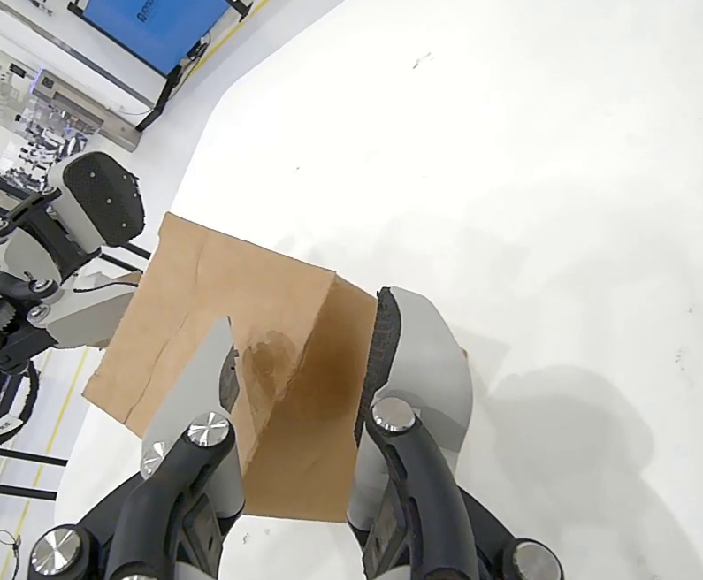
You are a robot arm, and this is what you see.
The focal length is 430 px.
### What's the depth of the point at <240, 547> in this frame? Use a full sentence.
From where the picture was taken, the point at <240, 547> is about 21 cm away.

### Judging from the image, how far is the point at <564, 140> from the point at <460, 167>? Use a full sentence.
Measured in 3D, the distance from the point at <564, 140> to the point at <460, 167> is 5 cm.

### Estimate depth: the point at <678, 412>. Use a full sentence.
The point at <678, 412> is at a depth of 12 cm.

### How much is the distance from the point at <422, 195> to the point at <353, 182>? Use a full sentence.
The actual distance between the point at <422, 195> and the point at <353, 182> is close to 6 cm.

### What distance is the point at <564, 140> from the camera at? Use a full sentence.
The distance from the camera to the point at <564, 140> is 19 cm.

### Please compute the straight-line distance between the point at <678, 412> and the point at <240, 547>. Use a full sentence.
Between the point at <678, 412> and the point at <240, 547>, the distance is 21 cm.

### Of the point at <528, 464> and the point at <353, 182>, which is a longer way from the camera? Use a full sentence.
Ranking the point at <528, 464> and the point at <353, 182> by depth, the farther comes out as the point at <353, 182>.

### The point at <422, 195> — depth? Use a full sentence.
The picture puts the point at <422, 195> at a depth of 23 cm.

